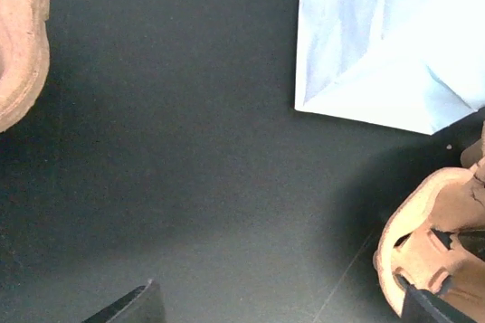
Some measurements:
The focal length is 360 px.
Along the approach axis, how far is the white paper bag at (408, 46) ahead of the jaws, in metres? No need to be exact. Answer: 0.12 m
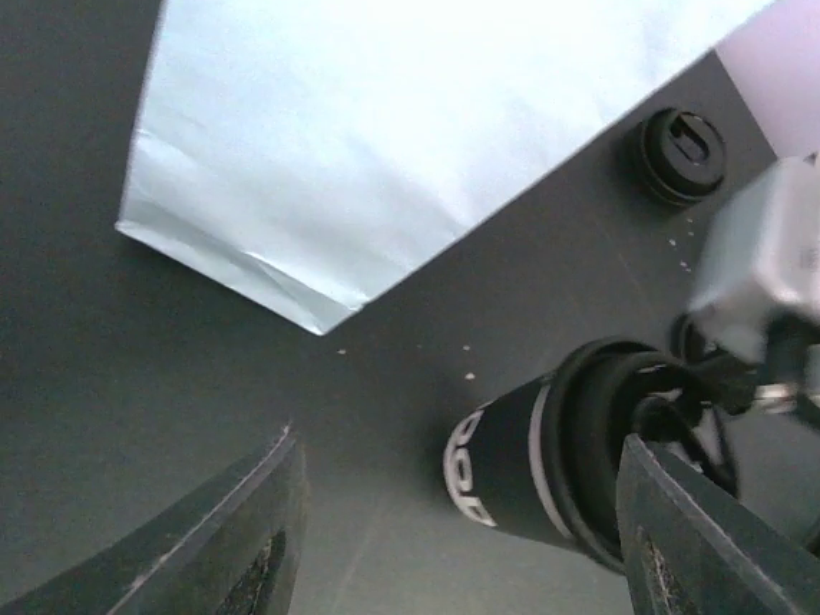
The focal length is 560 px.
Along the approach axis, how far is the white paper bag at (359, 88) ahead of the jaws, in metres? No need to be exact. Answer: 0.09 m
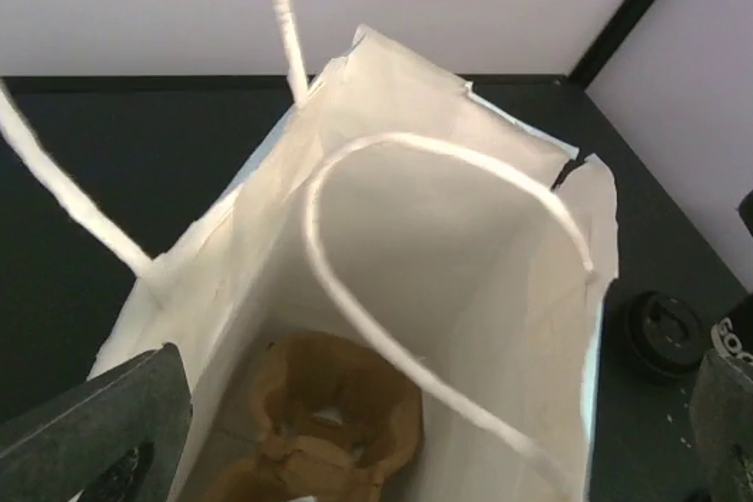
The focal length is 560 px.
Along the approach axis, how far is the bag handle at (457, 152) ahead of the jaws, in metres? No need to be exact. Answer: 0.17 m
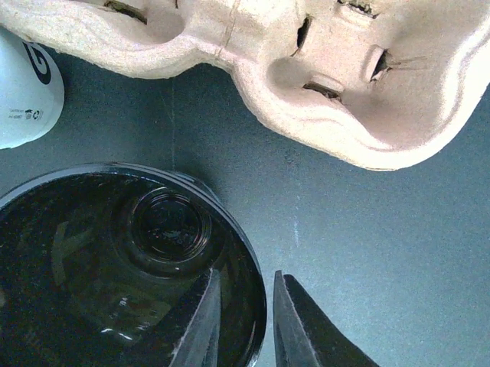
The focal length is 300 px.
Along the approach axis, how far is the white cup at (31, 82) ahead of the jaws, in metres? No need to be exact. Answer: 0.07 m
